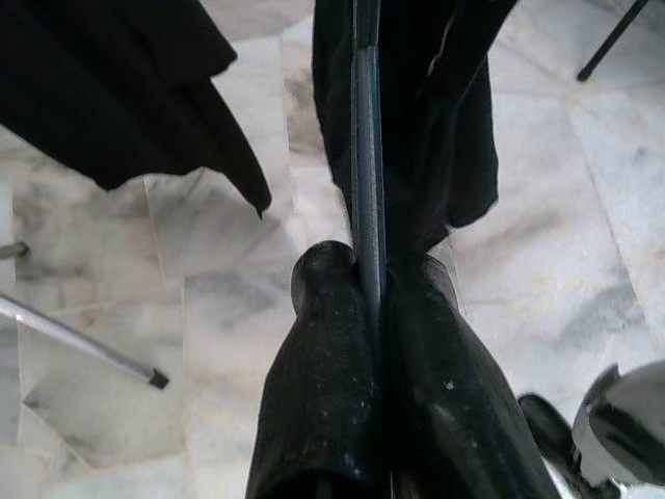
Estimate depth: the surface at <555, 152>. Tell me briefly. I'd say 35.9 inches.
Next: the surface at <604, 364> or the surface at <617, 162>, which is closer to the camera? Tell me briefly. The surface at <604, 364> is closer.
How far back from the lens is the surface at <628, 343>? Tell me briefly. It's 29.9 inches away.
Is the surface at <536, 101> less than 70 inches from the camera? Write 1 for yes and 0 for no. 1
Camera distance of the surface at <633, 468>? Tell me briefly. I'd estimate 13.2 inches.
